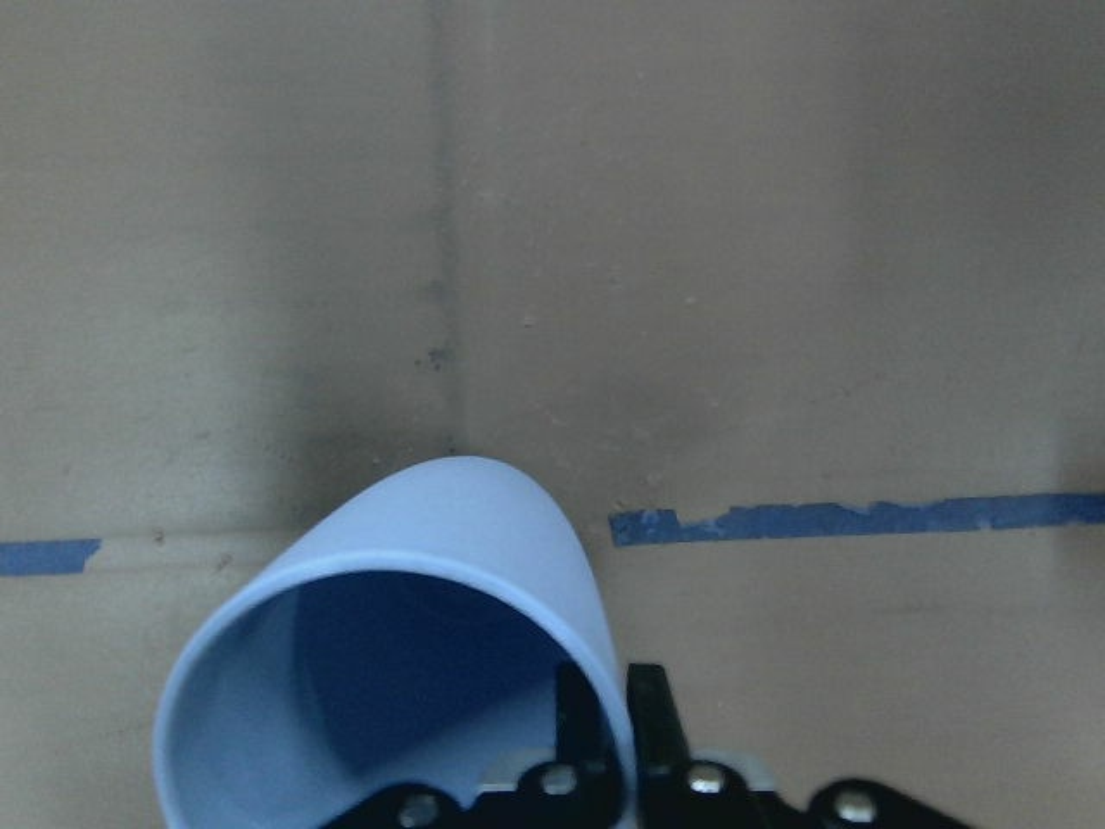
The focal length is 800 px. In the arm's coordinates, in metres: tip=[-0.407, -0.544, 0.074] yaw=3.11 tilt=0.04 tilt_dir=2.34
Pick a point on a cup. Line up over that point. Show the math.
Cup: at (389, 655)
Going straight down, the gripper lands at: (591, 578)
Offset right in the picture ≈ -0.054 m
Offset up in the picture ≈ -0.009 m
Picture right, in the arm's axes = (cos(yaw), sin(yaw)) = (cos(3.11), sin(3.11)) = (-1.000, 0.032)
Picture up, in the arm's axes = (-sin(yaw), cos(yaw)) = (-0.032, -1.000)
Move = offset right * picture right + offset up * picture up = -0.054 * (-1.000, 0.032) + (-0.009) * (-0.032, -1.000) = (0.054, 0.007) m
New position = tip + move = (-0.407, -0.544) + (0.054, 0.007) = (-0.353, -0.537) m
Distance to move = sqrt(0.054^2 + 0.007^2) = 0.054 m
Lined up already (within 0.02 m)? 0.054 >= 0.02, so no
